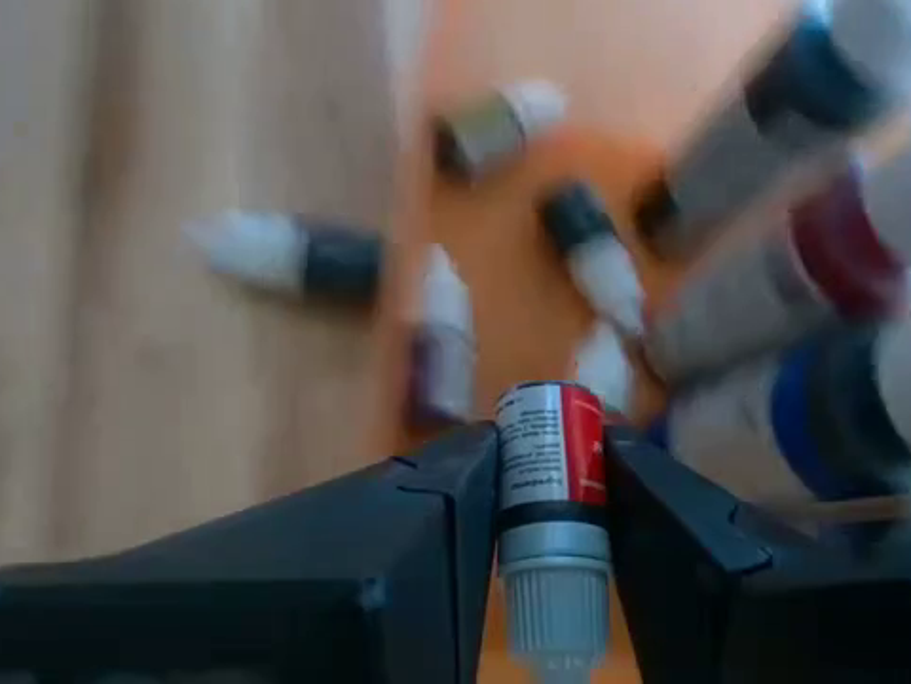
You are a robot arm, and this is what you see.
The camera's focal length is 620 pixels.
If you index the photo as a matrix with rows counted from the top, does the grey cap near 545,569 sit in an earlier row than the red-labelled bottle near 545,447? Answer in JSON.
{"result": "no"}
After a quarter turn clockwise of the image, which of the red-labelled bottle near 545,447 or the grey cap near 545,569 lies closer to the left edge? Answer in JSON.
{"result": "the grey cap"}
